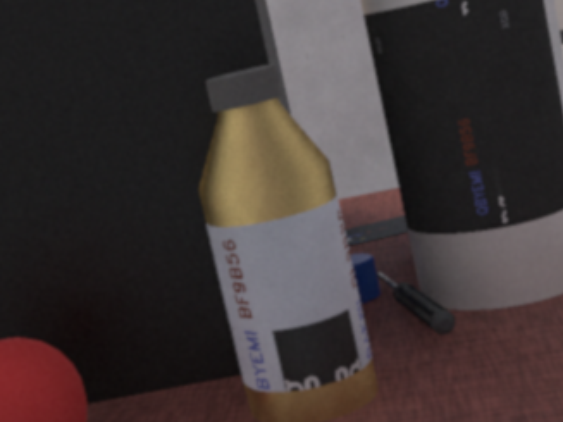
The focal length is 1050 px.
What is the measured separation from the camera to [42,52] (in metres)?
0.48

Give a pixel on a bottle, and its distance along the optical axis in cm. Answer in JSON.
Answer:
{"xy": [283, 259], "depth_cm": 42.4}

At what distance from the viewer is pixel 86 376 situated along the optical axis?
20.26 inches

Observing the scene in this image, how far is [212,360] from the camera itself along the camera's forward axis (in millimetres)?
513

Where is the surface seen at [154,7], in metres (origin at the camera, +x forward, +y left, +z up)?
(0.481, 0.059, 0.094)

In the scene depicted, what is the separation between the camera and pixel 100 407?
1.671 feet

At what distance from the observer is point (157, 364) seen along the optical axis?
20.21 inches

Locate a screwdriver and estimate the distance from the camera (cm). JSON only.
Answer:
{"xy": [422, 305], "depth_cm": 52.6}

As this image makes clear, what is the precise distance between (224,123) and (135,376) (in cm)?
15.2

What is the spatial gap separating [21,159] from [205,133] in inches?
3.54

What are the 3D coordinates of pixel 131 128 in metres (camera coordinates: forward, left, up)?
(0.492, 0.071, 0.039)

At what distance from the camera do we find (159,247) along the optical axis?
0.50 meters

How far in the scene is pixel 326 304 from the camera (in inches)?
17.01

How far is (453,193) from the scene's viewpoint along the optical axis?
52.9 cm
